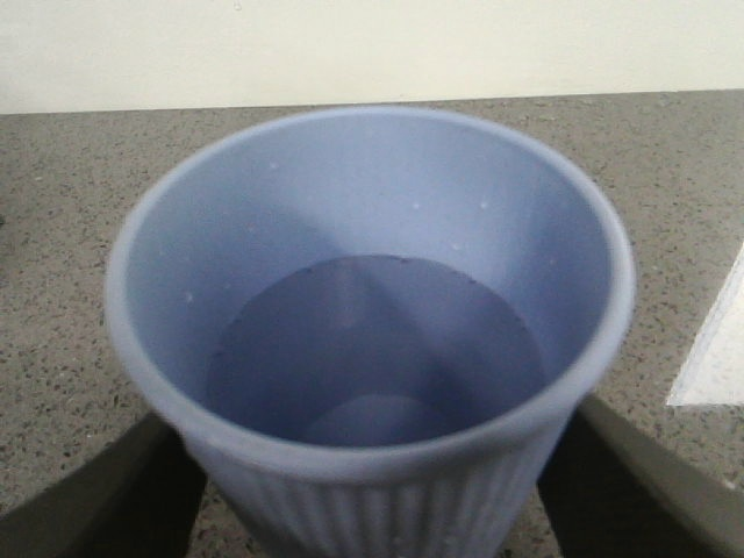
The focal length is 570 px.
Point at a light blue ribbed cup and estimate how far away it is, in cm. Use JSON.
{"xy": [458, 191], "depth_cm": 12.2}
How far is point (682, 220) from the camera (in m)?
0.265
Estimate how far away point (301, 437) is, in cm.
14.6
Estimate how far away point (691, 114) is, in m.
0.338
